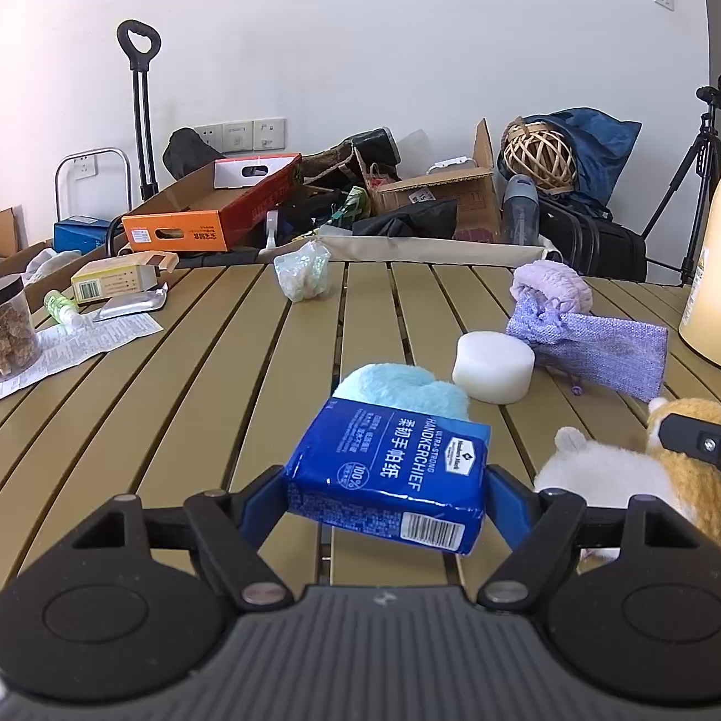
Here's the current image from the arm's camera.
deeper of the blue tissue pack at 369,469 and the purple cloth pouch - the purple cloth pouch
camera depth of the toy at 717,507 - 141mm
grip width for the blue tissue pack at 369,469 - 67mm
